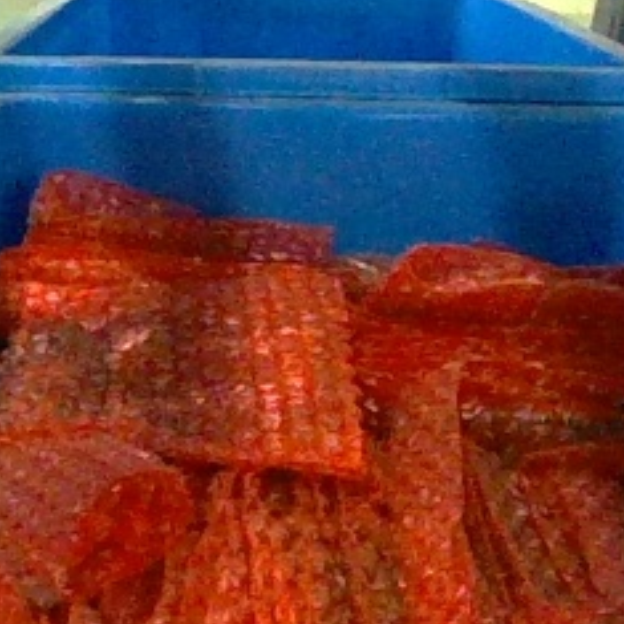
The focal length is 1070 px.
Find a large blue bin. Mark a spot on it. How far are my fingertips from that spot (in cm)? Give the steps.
Where the fingertips would meet: pixel (301, 521), depth ~ 10.1 cm
Large blue bin: pixel (128, 35), depth ~ 93.5 cm
Forward = object depth - fingertip depth = 93.5 - 10.1 = 83.4 cm
Right of the fingertips ~ -7.8 cm
Down from the fingertips ~ -23.9 cm
Straight-line distance = sqrt(forward**2 + right**2 + down**2) = sqrt(83.4**2 + (-7.8)**2 + (-23.9)**2) = 87.1 cm
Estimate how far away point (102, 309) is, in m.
0.434
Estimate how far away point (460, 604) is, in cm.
28.5
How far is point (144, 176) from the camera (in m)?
0.514
